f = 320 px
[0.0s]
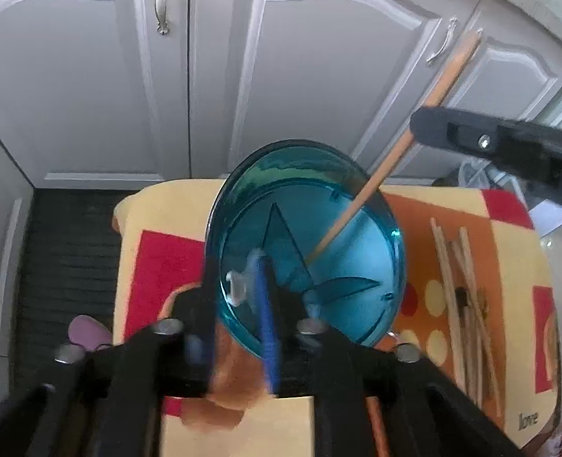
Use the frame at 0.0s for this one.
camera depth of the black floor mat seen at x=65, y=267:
26.7 inches
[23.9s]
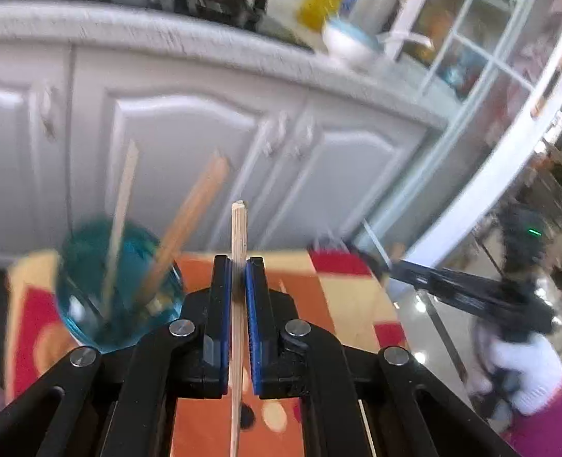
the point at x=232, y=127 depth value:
23.4 inches
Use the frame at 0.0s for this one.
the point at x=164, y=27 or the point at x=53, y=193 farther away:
the point at x=53, y=193
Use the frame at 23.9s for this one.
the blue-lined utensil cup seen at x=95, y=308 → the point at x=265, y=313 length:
9.5 inches
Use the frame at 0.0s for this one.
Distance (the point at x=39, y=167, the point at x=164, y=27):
20.5 inches
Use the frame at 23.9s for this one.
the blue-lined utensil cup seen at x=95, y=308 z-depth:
10.1 inches
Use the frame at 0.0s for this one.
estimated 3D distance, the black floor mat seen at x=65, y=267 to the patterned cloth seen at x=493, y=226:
35.7 inches
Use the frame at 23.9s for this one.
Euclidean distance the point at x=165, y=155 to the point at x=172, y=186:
3.5 inches
